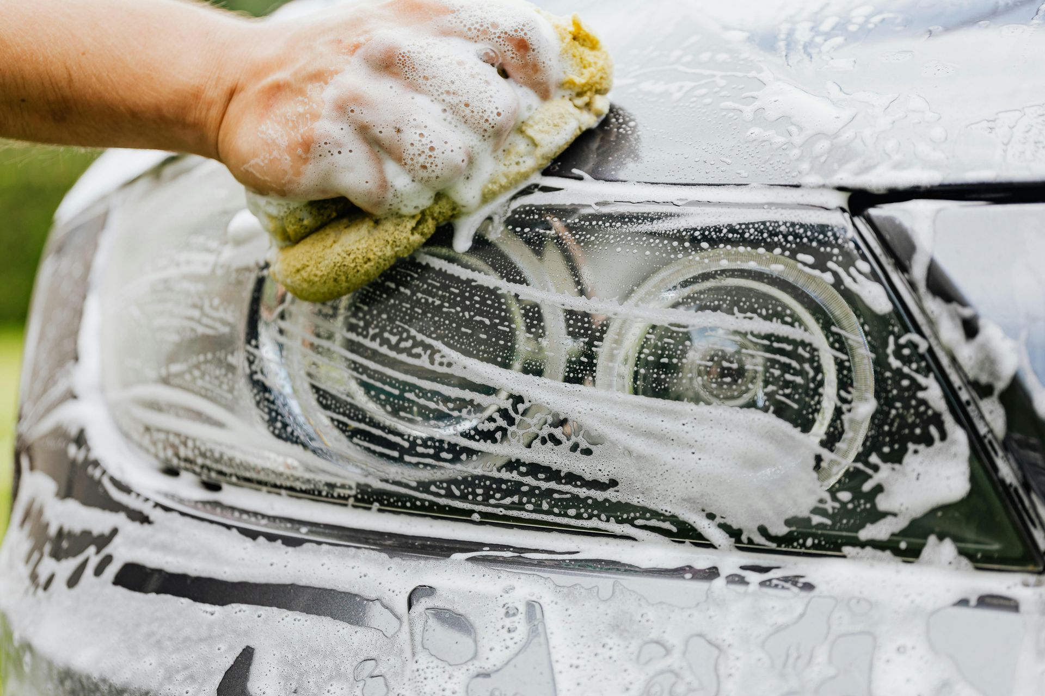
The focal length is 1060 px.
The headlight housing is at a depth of 47 centimetres.
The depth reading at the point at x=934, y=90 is 44 centimetres.
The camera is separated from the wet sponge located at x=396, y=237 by 49 centimetres.
